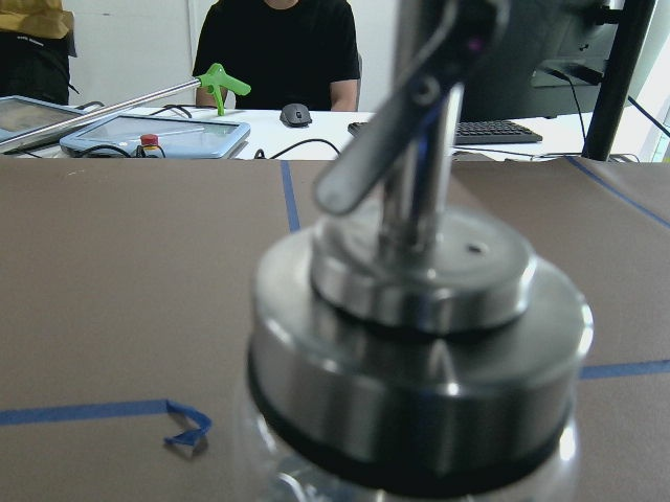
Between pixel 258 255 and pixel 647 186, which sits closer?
pixel 258 255

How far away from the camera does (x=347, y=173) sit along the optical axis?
15.6 cm

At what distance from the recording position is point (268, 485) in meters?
0.22

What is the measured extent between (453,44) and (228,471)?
0.20m

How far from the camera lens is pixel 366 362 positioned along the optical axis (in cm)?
15.5

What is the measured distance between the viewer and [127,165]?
1.861 ft

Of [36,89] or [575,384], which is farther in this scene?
[36,89]

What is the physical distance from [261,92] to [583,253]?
1186mm

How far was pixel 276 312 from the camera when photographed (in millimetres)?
178

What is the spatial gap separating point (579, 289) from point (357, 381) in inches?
12.08

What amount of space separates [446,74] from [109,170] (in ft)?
1.65

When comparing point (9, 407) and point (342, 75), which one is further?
point (342, 75)

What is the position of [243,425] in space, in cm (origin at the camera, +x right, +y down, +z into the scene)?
(-4.8, 9.2, 25.3)

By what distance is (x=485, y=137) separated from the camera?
110.6 cm

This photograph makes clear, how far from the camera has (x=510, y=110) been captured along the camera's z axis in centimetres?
75.2

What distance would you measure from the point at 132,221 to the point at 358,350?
13.88 inches

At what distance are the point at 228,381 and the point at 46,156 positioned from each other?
2.463 ft

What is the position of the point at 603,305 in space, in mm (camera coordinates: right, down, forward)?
(206, 44, 373)

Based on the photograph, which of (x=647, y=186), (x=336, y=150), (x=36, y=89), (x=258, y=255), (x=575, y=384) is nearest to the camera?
(x=575, y=384)

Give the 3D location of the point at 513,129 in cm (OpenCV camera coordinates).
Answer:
(43.1, -29.3, 117.7)

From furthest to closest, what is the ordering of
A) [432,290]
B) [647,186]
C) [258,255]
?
[647,186]
[258,255]
[432,290]

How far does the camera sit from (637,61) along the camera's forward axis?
69.6 centimetres

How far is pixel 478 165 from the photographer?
0.65 metres
